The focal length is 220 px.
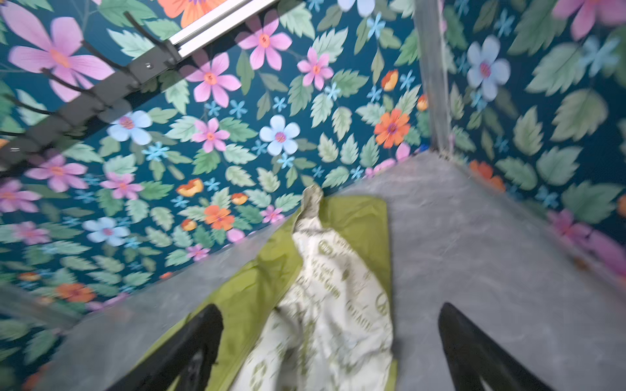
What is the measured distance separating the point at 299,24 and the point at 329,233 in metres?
0.343

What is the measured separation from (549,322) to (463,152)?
0.311 m

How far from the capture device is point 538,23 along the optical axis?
256mm

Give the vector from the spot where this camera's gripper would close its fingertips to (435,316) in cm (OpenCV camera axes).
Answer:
(14.3, 10.5, 18.9)

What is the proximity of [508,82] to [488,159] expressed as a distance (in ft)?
0.441

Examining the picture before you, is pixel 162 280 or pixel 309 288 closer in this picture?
pixel 309 288

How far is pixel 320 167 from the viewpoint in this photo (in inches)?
20.81

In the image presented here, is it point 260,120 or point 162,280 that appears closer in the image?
point 260,120

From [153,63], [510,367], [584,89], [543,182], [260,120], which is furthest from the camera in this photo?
[260,120]

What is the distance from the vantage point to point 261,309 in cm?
37.5

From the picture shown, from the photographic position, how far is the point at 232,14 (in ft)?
1.095

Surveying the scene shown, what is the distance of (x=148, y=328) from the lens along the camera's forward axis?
51.1cm

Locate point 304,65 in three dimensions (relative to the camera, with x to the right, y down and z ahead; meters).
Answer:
(-0.040, -0.214, 0.407)

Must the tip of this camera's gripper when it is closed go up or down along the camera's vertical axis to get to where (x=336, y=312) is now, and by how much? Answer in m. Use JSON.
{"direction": "down", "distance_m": 0.118}

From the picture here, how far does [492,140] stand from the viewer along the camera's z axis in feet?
1.261

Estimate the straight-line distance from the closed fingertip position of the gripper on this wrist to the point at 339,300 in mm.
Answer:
257

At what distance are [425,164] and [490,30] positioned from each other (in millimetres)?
238

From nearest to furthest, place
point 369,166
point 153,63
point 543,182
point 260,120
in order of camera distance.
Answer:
point 543,182
point 153,63
point 260,120
point 369,166

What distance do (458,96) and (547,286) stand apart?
31.6 cm

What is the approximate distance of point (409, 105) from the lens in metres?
0.479

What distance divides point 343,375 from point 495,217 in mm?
307

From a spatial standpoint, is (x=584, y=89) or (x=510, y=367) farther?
(x=584, y=89)

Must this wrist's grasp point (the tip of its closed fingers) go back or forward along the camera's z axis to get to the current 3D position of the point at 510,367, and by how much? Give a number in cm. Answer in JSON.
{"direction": "back", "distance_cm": 3.3}

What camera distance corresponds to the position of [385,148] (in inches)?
20.70

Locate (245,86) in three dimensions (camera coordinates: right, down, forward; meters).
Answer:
(-0.151, -0.181, 0.413)

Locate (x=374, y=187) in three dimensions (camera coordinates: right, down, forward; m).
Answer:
(0.113, -0.003, 0.502)

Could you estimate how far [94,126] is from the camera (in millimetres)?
420
